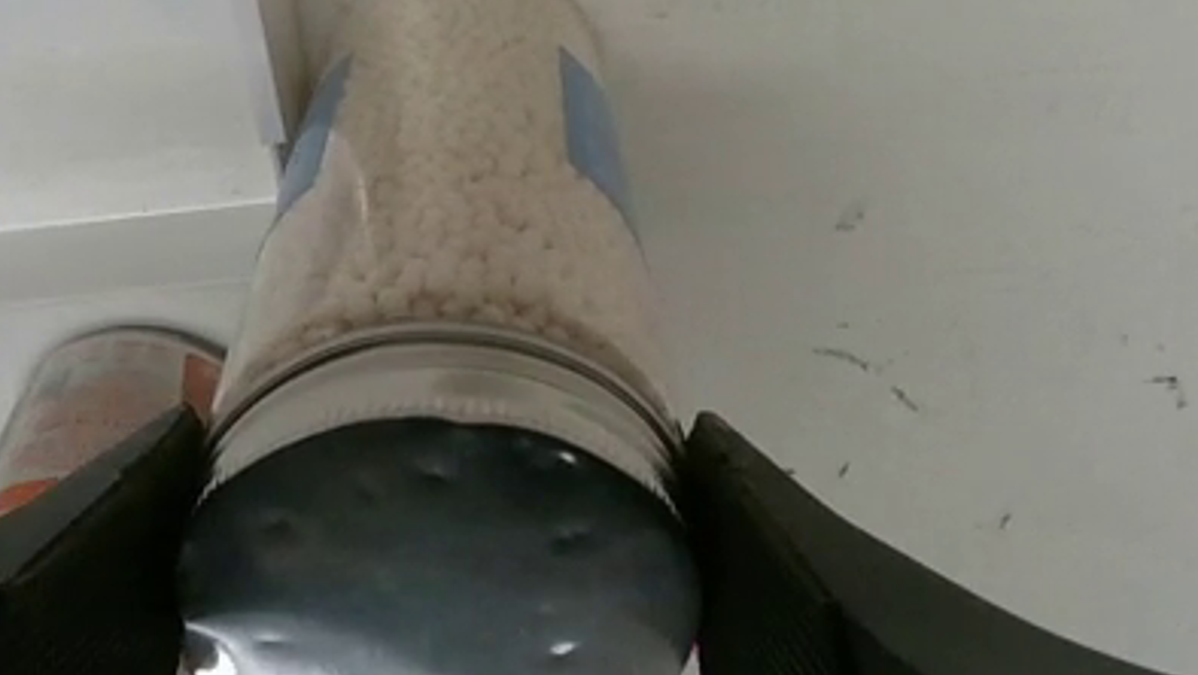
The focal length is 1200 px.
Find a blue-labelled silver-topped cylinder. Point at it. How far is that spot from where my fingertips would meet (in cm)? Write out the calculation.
Where the fingertips would meet: pixel (446, 436), depth ≈ 14.9 cm
Blue-labelled silver-topped cylinder: pixel (445, 588), depth ≈ 12.1 cm
Ahead = object depth - fingertip depth = 12.1 - 14.9 = -2.8 cm
Right of the fingertips ≈ 0.1 cm
Down from the fingertips ≈ 1.2 cm
Straight-line distance = √(ahead² + right² + down²) = √((-2.8)² + 0.1² + 1.2²) = 3.0 cm
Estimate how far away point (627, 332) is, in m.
0.140
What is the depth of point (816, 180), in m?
0.265
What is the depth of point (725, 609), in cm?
12.0
